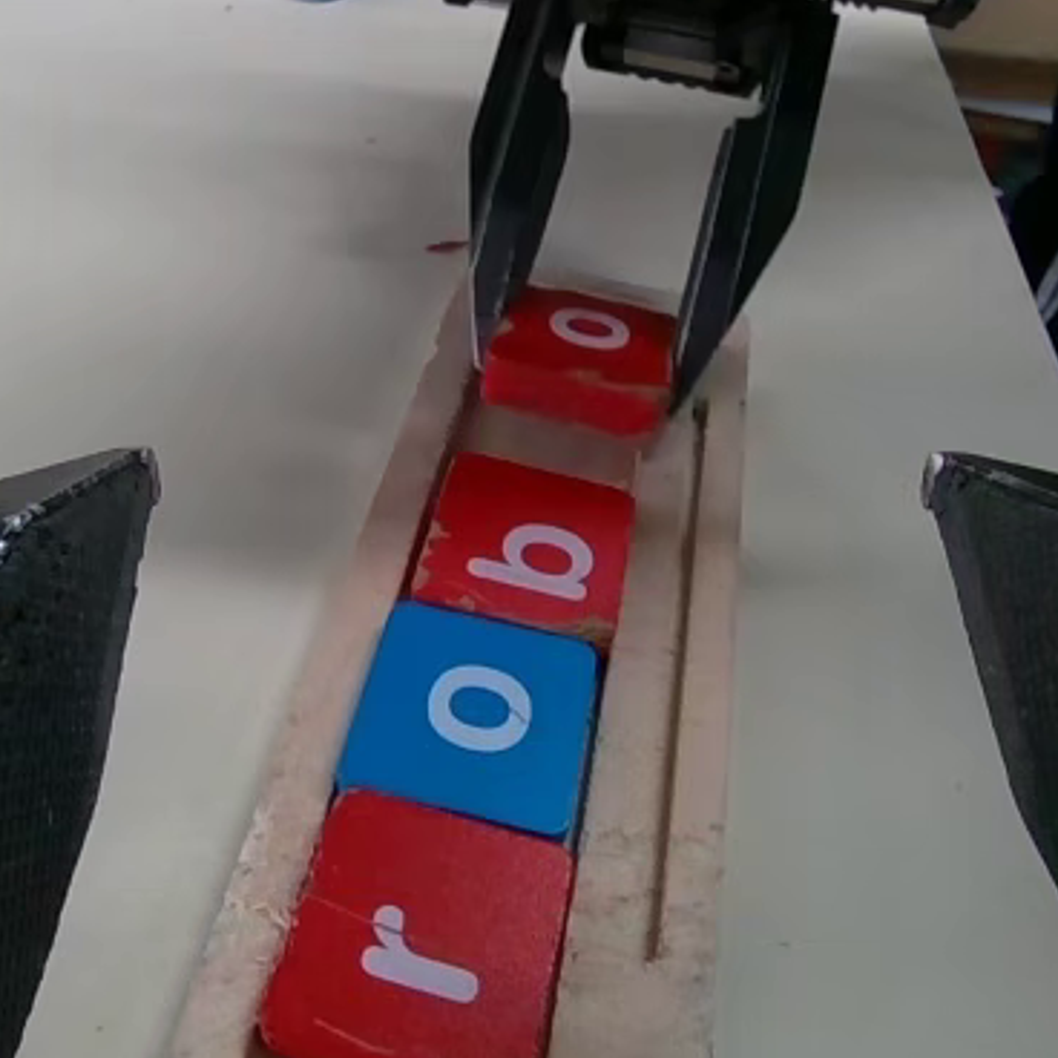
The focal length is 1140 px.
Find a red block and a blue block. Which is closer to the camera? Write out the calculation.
Red block: pixel (412, 987), depth ≈ 12.8 cm
Blue block: pixel (475, 708), depth ≈ 15.6 cm
Comparison: 12.8 < 15.6
Closer to the camera: red block
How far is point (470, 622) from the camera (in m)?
0.167
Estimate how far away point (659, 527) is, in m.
0.191
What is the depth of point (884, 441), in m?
0.218
